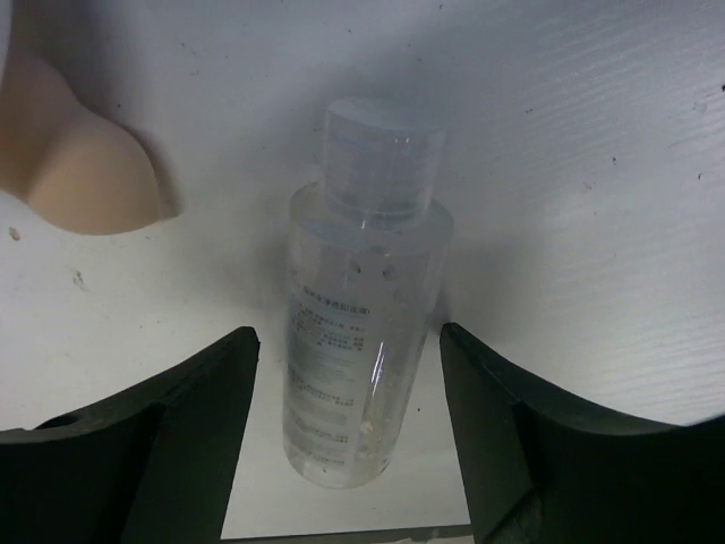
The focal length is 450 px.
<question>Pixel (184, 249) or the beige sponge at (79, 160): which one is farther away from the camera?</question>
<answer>pixel (184, 249)</answer>
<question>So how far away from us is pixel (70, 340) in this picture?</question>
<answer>0.20 m</answer>
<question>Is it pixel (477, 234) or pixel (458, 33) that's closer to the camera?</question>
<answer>pixel (458, 33)</answer>
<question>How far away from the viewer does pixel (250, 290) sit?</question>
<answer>0.16 m</answer>
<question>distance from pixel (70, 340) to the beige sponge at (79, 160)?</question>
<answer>0.12 m</answer>
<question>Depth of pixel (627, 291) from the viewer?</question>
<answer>0.13 m</answer>
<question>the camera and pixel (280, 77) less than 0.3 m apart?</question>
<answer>yes</answer>
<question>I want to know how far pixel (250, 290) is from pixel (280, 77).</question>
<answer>0.07 m</answer>
